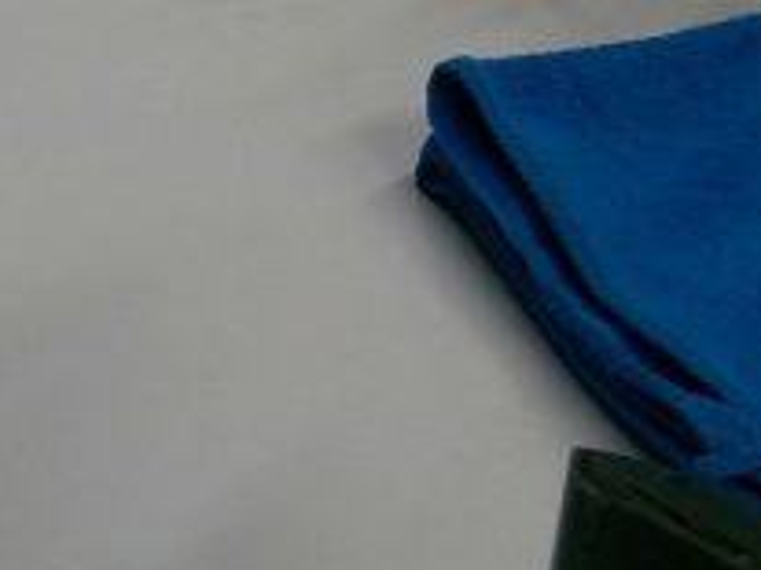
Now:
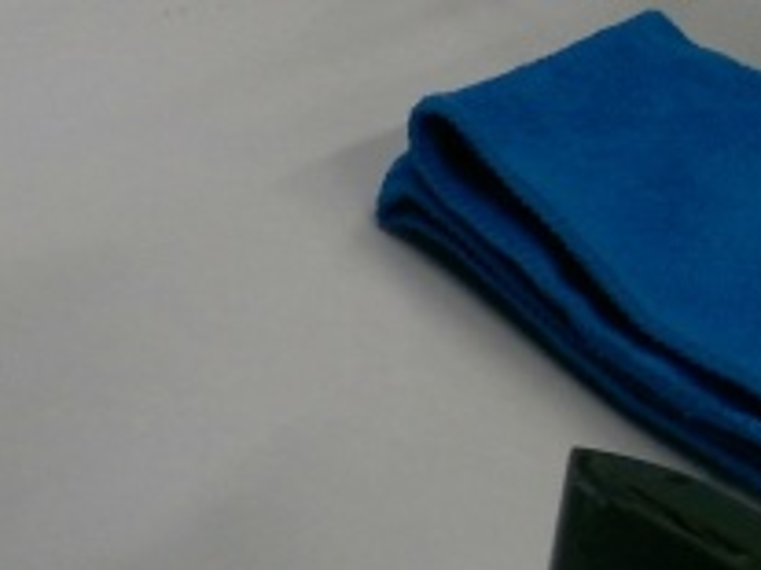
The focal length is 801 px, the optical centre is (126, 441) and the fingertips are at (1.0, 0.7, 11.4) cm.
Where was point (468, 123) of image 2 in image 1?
[486, 88]
